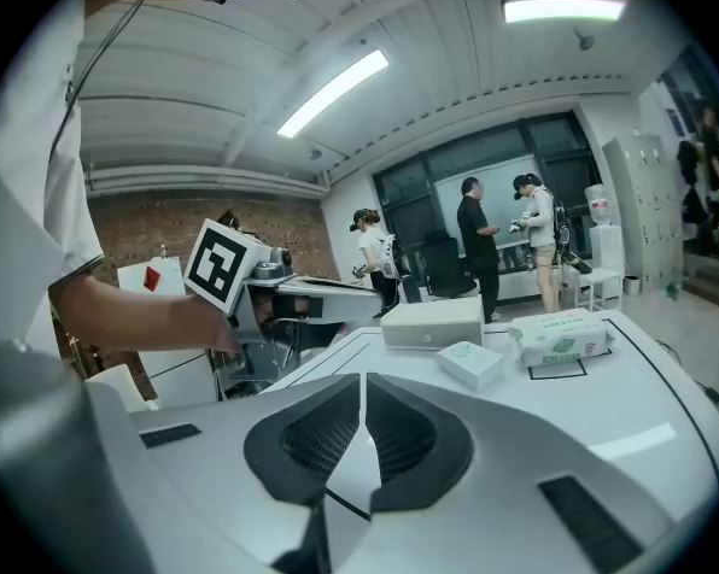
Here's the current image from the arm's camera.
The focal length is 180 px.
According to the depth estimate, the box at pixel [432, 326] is 0.4 meters from the camera.
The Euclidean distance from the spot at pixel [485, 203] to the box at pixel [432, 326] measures 2.8 meters.
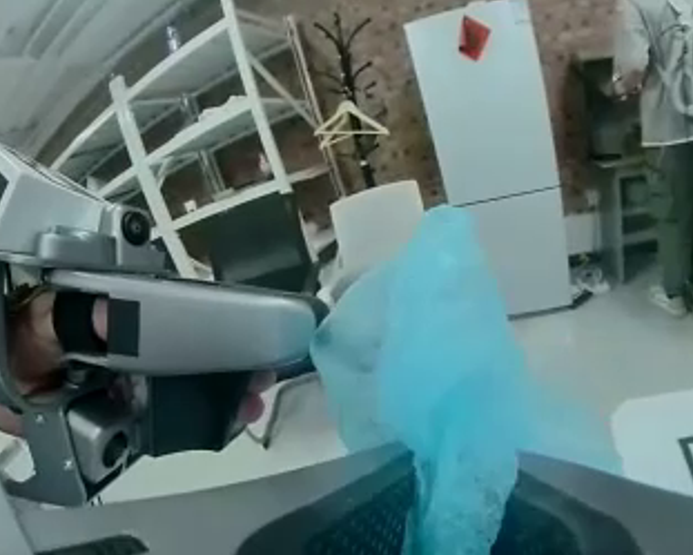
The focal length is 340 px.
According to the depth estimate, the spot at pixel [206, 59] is 1.8 meters from the camera.
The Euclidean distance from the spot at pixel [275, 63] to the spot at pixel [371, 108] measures 0.9 meters.
